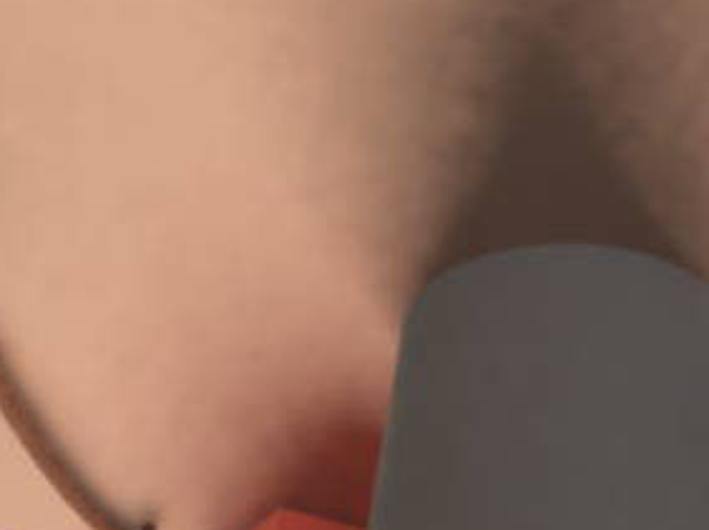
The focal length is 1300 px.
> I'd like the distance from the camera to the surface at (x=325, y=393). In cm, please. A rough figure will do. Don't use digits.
twenty-five centimetres
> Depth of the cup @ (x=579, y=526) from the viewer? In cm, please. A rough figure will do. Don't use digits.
seventeen centimetres
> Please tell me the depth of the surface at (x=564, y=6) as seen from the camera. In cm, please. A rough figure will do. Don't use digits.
sixteen centimetres
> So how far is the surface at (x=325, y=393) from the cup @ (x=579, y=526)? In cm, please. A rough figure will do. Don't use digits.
eight centimetres
